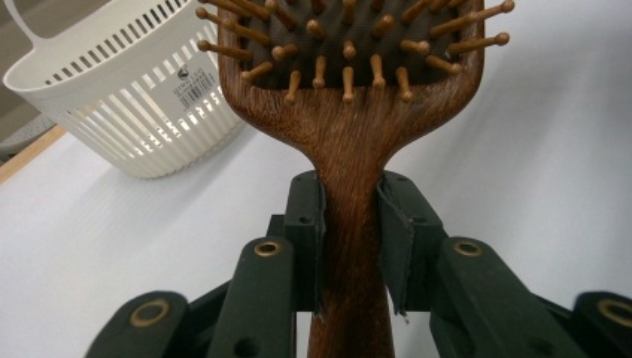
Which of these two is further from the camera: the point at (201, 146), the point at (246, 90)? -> The point at (201, 146).
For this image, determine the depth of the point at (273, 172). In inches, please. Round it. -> Around 9 in.
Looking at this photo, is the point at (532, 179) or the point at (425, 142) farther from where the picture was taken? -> The point at (425, 142).
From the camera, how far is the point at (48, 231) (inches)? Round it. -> Around 11 in.
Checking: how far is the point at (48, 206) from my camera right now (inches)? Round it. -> Around 12 in.
